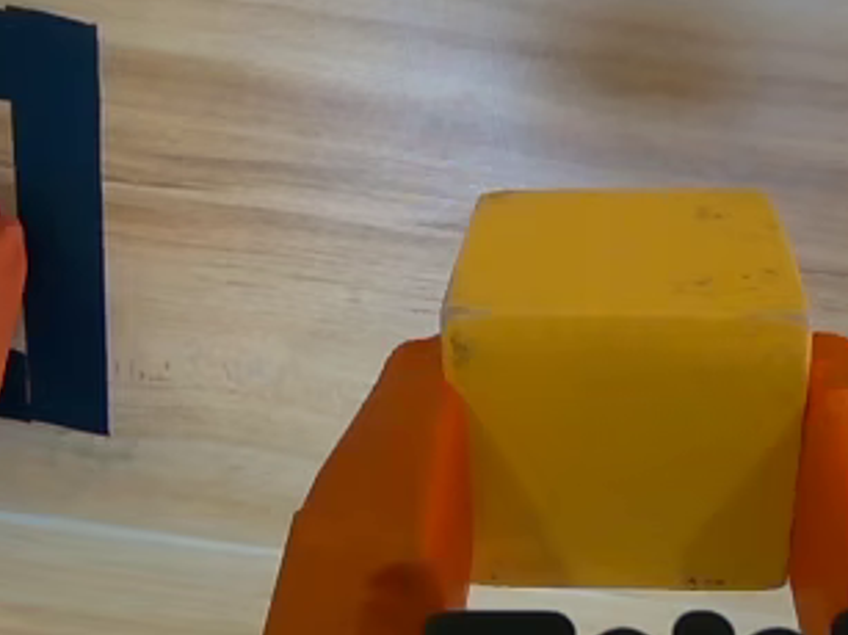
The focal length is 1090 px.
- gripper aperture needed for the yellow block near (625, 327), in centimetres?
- Around 4.0 centimetres across.
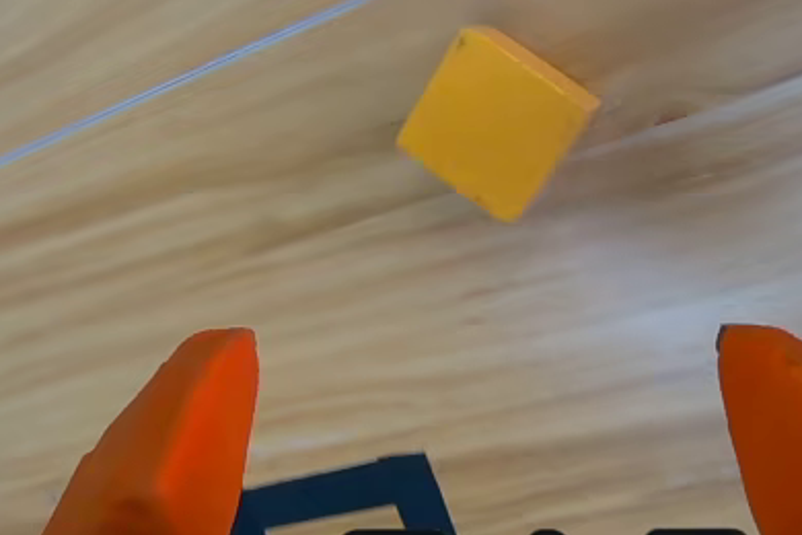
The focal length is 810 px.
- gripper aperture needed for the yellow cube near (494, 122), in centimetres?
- Around 4.1 centimetres across.
